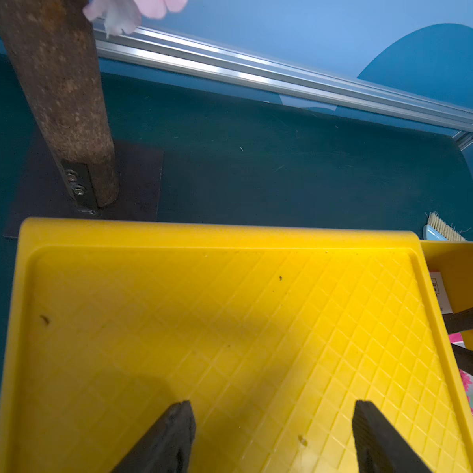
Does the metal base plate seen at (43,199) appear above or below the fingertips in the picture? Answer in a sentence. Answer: In the picture, the metal base plate seen at (43,199) is above the fingertips.
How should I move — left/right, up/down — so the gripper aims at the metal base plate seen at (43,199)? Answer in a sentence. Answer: Move the gripper 25.2 cm to the left and 0.3 cm up.
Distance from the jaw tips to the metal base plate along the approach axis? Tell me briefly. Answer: About 21.7 cm along the axis.
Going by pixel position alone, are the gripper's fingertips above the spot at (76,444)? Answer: Yes.
